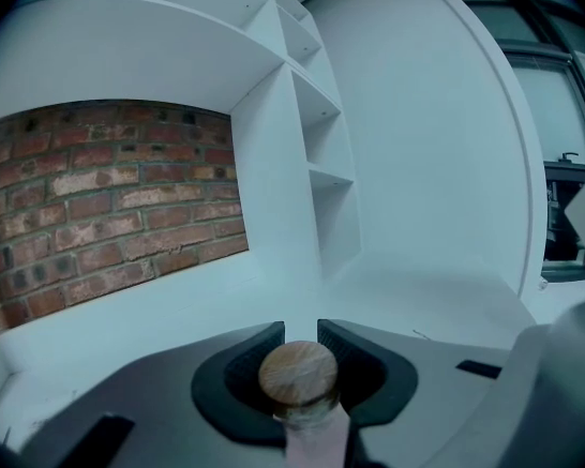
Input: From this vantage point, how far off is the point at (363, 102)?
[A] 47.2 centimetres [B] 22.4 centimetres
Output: A
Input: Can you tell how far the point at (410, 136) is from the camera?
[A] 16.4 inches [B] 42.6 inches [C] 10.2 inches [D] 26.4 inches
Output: A
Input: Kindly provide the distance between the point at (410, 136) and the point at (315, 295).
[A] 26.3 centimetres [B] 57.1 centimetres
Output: B
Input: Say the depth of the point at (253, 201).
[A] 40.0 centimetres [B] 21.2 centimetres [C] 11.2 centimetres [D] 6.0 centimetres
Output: A
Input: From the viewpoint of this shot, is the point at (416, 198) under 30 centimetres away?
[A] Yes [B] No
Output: B
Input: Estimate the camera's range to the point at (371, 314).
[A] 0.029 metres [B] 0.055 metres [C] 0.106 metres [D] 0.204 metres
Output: D
